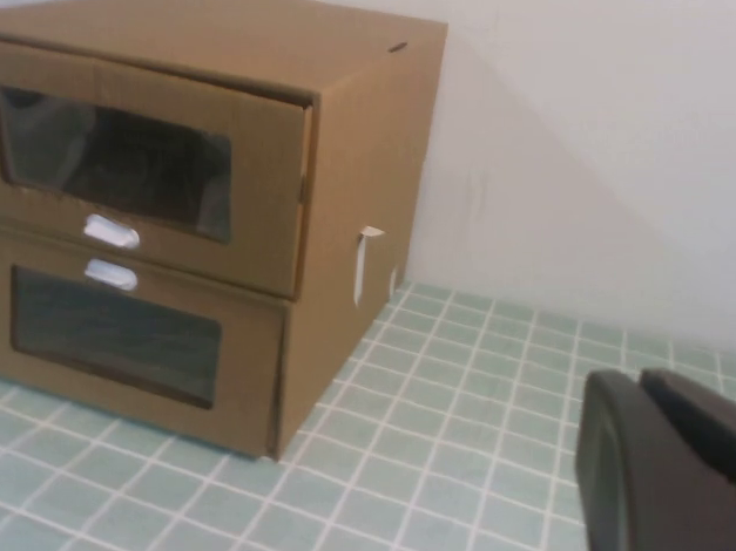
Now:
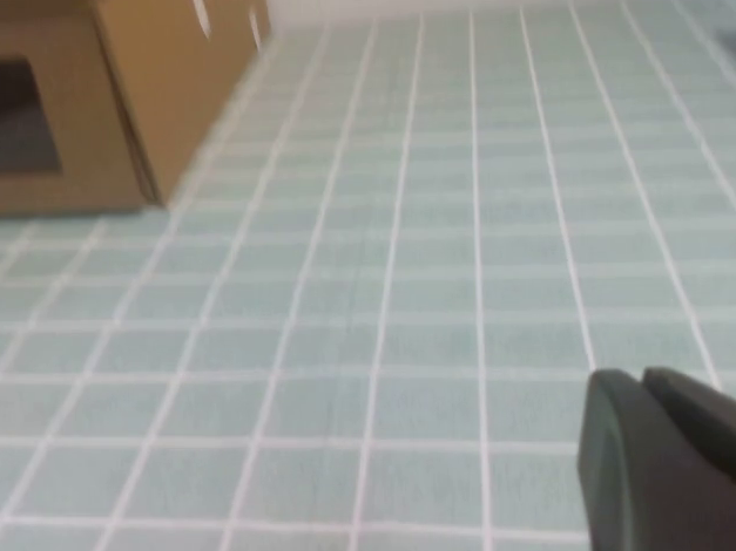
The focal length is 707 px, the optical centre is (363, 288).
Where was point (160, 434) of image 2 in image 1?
out of view
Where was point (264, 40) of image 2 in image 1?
[397, 291]
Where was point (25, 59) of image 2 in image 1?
[219, 324]
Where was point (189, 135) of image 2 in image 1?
[315, 391]
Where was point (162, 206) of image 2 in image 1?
[275, 461]
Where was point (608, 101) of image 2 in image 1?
hidden
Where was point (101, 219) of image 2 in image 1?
[224, 454]
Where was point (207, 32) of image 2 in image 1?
[357, 301]
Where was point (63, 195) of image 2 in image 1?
[202, 425]
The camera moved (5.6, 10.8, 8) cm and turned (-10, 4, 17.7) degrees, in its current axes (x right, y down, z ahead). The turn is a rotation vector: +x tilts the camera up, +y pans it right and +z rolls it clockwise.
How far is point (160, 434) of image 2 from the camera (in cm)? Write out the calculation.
In image 1: out of view, so can't triangulate
Estimated depth ≈ 30.9 cm
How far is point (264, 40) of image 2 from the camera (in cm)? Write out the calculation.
In image 1: (397, 291)
Lens distortion: small
Without the rotation = (397, 291) rotated by (10, -4, -17.7) degrees = (329, 165)
Parallax in y = 165 - 40 = 125 px
Pixels from centre = 165 - 288 = -123 px
Depth = (focal length * move down - pixels from centre * move ahead) / parallax = (707 * 10.8 - (-123) * 8) / 125 = (7635.6 - (-984)) / 125 = 8619.6 / 125 = 69.0 cm
